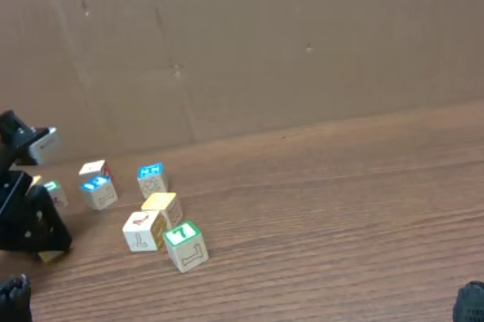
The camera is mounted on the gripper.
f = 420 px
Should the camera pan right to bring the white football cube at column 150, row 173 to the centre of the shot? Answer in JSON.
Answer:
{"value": "no"}
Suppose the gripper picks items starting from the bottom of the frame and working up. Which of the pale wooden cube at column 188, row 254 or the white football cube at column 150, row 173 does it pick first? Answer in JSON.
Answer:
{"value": "the pale wooden cube"}
